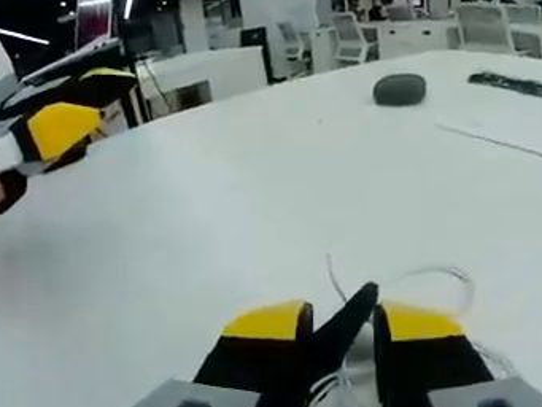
Input: How far is point x=215, y=363 from me, looking through this camera in inches? Round it.
Output: 3 inches
Input: distance camera point x=350, y=251
In inches, please. Round it.
Output: 7 inches
Input: How far apart are point x=116, y=205 and point x=426, y=27 in real space, point to point in inches? Round it.
Output: 105 inches
Input: am i right that point x=426, y=27 is further from camera than point x=496, y=175
(Y/N)
Output: Y
